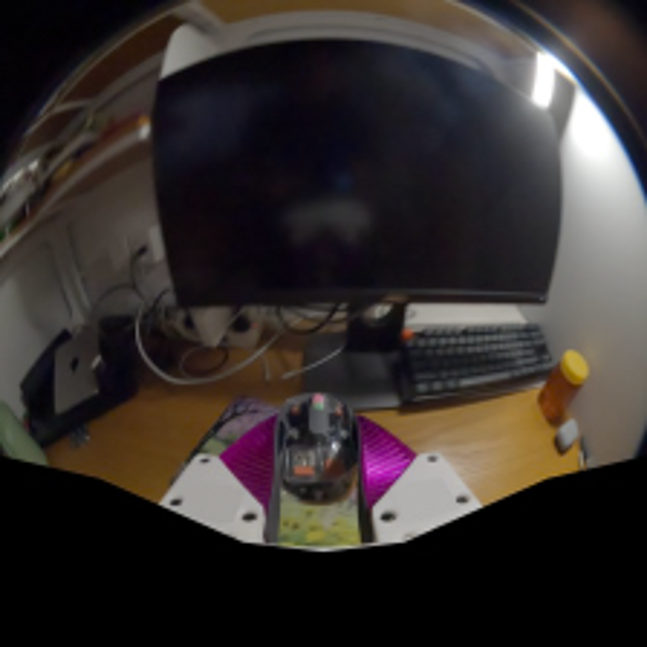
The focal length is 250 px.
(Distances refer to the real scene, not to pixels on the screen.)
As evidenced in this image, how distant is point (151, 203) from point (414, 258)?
564mm

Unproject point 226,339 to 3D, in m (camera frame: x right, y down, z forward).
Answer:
(-0.203, 0.035, 0.501)

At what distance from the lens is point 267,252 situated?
26.1cm

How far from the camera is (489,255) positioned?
0.259 meters

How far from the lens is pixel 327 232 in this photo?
0.251 metres

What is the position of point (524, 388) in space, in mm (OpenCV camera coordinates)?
(397, 131, 366)

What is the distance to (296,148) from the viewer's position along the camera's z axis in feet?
0.666

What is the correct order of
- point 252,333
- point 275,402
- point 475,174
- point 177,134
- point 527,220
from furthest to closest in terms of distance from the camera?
point 252,333, point 275,402, point 527,220, point 475,174, point 177,134

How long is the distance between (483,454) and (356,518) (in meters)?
0.210

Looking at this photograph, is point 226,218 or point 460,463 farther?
point 460,463

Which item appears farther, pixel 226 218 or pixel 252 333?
pixel 252 333

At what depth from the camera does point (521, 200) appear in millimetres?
216

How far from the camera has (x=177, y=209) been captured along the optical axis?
0.746ft

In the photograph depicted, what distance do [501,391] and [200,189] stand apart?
555 millimetres

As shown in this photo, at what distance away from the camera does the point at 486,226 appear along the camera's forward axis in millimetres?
241

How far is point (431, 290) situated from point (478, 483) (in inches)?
11.13

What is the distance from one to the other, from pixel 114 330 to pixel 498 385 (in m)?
0.922

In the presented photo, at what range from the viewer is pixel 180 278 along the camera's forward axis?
10.71 inches

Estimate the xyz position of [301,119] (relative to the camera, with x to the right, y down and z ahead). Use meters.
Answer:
(-0.022, -0.197, 0.185)

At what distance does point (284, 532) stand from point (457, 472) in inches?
9.65

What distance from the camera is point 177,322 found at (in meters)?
0.524

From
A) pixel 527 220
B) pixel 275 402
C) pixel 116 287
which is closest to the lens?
pixel 527 220

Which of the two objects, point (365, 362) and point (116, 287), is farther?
point (116, 287)
